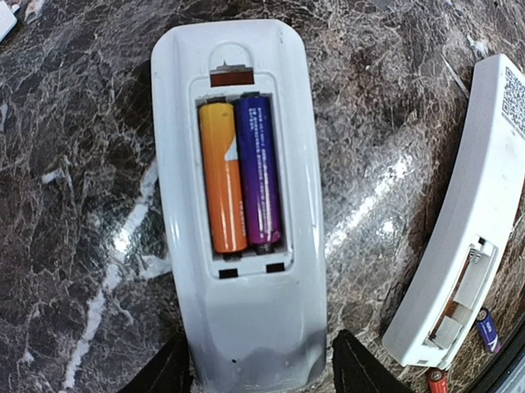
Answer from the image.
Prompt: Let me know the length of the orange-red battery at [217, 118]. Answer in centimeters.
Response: 4.2 centimeters.

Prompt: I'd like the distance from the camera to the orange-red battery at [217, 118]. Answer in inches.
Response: 3.0 inches.

